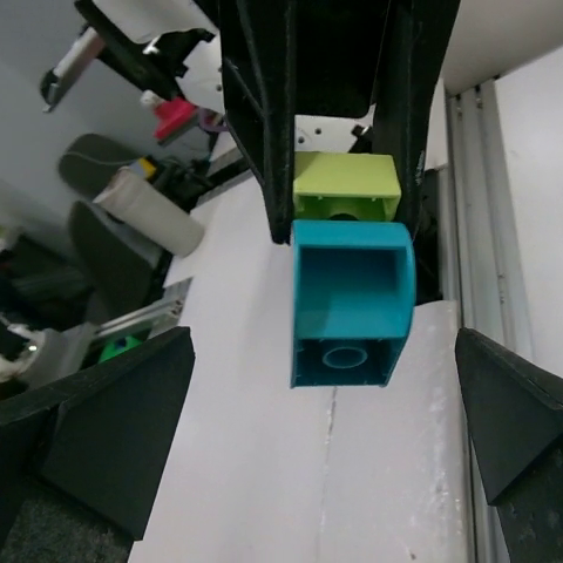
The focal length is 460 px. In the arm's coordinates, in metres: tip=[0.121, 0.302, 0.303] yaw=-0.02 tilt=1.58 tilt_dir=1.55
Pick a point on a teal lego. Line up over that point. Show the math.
Teal lego: at (347, 311)
Where the gripper would land: (559, 518)
Offset right in the picture ≈ 0.022 m (measured in the arm's xy plane; from this camera angle, the point appears left of the landing spot)
Offset up in the picture ≈ -0.010 m (measured in the arm's xy plane; from this camera angle, the point appears above the landing spot)
Picture right, in the arm's axes = (cos(yaw), sin(yaw)) = (cos(-0.02), sin(-0.02)) = (1.000, -0.020)
Picture up, in the arm's axes = (-sin(yaw), cos(yaw)) = (0.020, 1.000)
Move = offset right × picture right + offset up × picture up = 0.022 × (1.000, -0.020) + (-0.010) × (0.020, 1.000) = (0.022, -0.010) m
New position = tip + move = (0.121, 0.302) + (0.022, -0.010) = (0.143, 0.292) m
Distance to move = √(0.022² + (-0.010)²) = 0.024 m
Lined up before the move (within 0.02 m)? 0.024 ≥ 0.02, so no
